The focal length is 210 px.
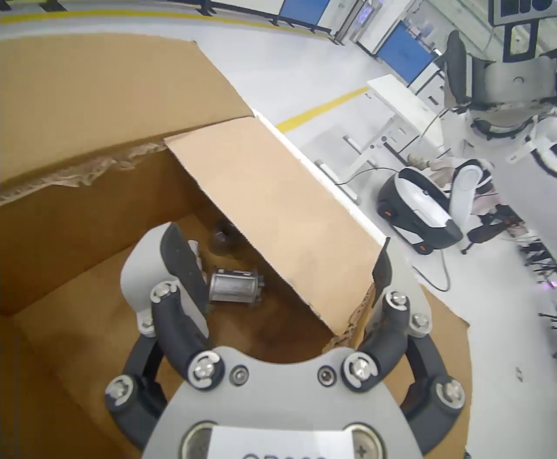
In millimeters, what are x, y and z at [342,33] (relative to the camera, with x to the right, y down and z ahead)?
(1367, -4641, 4619)

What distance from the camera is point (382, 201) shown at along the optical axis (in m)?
1.738

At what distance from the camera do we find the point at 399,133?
2485 mm

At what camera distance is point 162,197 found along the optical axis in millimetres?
236

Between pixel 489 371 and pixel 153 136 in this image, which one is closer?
pixel 153 136

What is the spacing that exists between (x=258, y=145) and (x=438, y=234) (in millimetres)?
1780

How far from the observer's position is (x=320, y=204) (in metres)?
0.232

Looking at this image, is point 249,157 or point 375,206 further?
point 375,206

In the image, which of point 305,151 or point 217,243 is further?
point 305,151

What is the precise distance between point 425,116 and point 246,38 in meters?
2.262

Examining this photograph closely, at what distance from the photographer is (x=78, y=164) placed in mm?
136

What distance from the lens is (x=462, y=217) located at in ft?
5.109

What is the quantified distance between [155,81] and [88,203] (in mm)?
124

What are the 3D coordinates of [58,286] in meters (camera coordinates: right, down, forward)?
(-0.241, 0.060, 0.205)

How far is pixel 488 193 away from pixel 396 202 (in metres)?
0.667

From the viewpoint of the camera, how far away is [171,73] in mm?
194

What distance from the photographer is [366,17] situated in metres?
4.805
